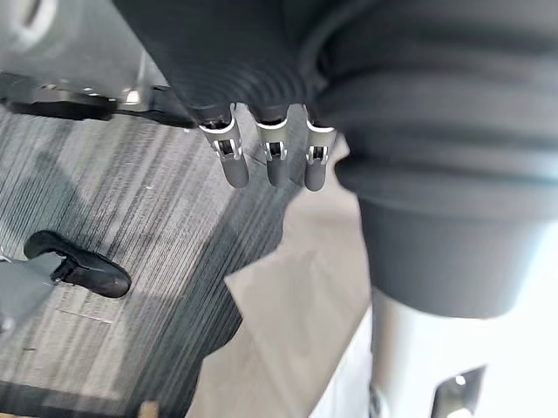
What is the depth value of the spot at pixel column 419, row 171 in cm? Just the number. -> 5.1
Looking at this photo, what's the depth of the spot at pixel column 242, row 235 in cm? Just the number. -> 61.6
Quick check: how far is the spot at pixel column 72, row 156 from the spot at pixel column 207, row 190 in cm? Just the number. -> 24.8
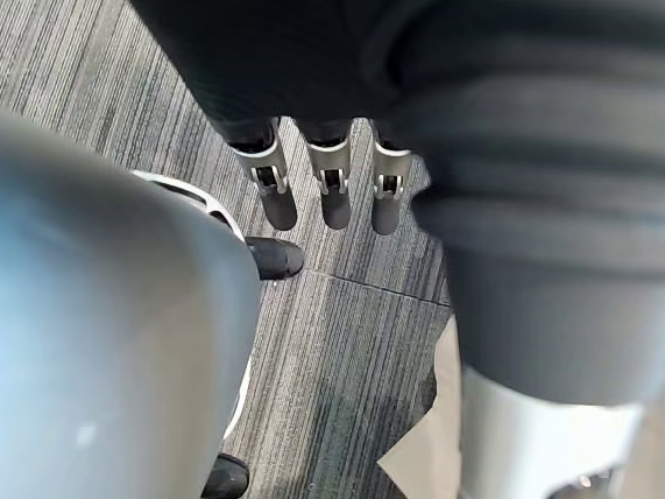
What is the depth value of the spot at pixel column 257, row 360 in cm? Just the number. -> 56.7
Looking at this photo, what's the depth of the spot at pixel column 310, row 128 in cm? Just the number. -> 13.6
Quick check: how far is the spot at pixel column 84, row 357 from the spot at pixel column 257, row 360 in cm? Just the number. -> 48.3
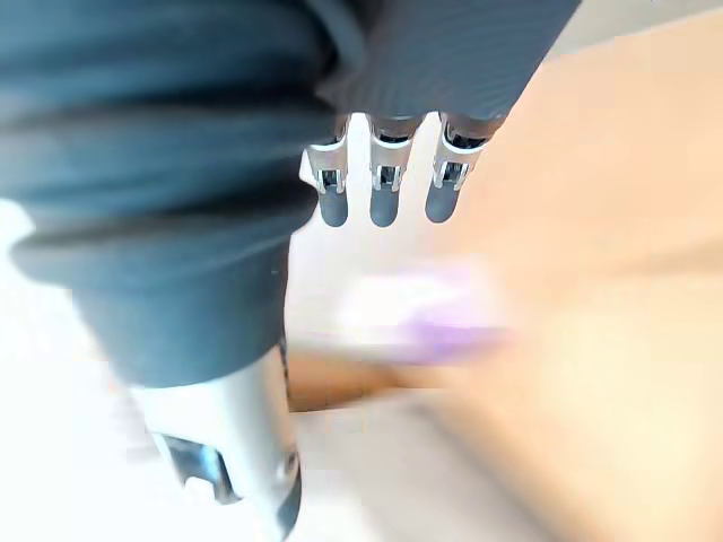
What is the depth value of the spot at pixel column 479, row 89 in cm? Just the number. -> 7.6
Looking at this photo, what's the depth of the spot at pixel column 254, row 348 in cm? Just the number. -> 6.3
Quick check: how far is the spot at pixel column 316, row 148 from the spot at pixel column 479, row 89 in cm? Just the number. -> 6.5
